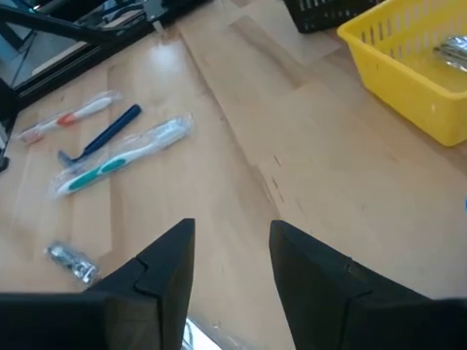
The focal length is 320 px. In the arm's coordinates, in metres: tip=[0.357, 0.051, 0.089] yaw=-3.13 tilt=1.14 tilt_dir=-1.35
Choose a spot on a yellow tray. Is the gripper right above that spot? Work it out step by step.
Yellow tray: pixel (456, 102)
Going straight down, the gripper lands at: (302, 319)
Offset right in the image: about 0.108 m
Offset up in the image: about 0.080 m
Image right, in the arm's axes = (cos(yaw), sin(yaw)) = (cos(-3.13), sin(-3.13)) = (-1.000, -0.012)
Image up, in the arm's axes = (-sin(yaw), cos(yaw)) = (0.012, -1.000)
Move = offset right * image right + offset up * image up = 0.108 * (-1.000, -0.012) + 0.080 * (0.012, -1.000) = (-0.107, -0.081) m
Target = tip + move = (0.357, 0.051) + (-0.107, -0.081) = (0.250, -0.030) m
Length of the move = sqrt((-0.107)^2 + (-0.081)^2) = 0.134 m
Lined up (within 0.02 m)? 0.134 >= 0.02, so no
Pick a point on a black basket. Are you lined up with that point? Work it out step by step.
Black basket: pixel (315, 16)
Going straight down, the gripper lands at: (302, 319)
Offset right in the image: about 0.076 m
Offset up in the image: about 0.282 m
Image right, in the arm's axes = (cos(yaw), sin(yaw)) = (cos(-3.13), sin(-3.13)) = (-1.000, -0.012)
Image up, in the arm's axes = (-sin(yaw), cos(yaw)) = (0.012, -1.000)
Move = offset right * image right + offset up * image up = 0.076 * (-1.000, -0.012) + 0.282 * (0.012, -1.000) = (-0.073, -0.283) m
Target = tip + move = (0.357, 0.051) + (-0.073, -0.283) = (0.284, -0.232) m
Length of the move = sqrt((-0.073)^2 + (-0.283)^2) = 0.292 m
Lined up (within 0.02 m)? 0.292 >= 0.02, so no
